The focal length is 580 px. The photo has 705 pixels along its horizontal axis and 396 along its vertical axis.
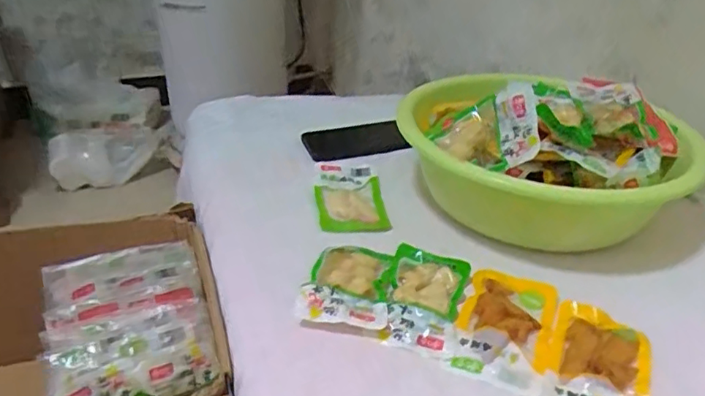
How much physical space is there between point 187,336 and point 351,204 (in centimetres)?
22.6

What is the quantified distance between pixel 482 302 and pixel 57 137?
1543mm

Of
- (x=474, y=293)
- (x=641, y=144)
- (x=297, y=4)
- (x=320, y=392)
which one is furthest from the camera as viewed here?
(x=297, y=4)

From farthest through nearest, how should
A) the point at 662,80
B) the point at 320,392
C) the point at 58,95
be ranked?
1. the point at 58,95
2. the point at 662,80
3. the point at 320,392

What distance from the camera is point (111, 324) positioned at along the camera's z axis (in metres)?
0.604

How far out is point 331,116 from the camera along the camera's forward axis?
1.013 meters

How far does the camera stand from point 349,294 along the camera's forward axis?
0.538 meters

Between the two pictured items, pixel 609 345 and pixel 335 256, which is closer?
pixel 609 345

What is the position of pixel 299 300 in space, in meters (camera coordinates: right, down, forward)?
(-0.047, 0.091, 0.520)

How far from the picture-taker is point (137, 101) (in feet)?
6.506

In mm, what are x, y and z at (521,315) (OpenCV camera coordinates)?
(154, 108, 533)

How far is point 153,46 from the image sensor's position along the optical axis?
1951mm

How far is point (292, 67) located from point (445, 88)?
1.341 m

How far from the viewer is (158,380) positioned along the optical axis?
1.888ft

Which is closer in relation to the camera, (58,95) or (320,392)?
(320,392)

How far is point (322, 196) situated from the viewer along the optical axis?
69.4 cm

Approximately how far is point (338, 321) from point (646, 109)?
464 millimetres

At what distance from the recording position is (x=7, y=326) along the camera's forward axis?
0.679m

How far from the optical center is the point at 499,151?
0.607 meters

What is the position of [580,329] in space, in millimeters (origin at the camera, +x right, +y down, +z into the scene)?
(202, 117, 518)

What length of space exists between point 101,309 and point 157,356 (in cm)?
8.9

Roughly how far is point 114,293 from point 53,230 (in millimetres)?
114

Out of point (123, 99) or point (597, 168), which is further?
point (123, 99)
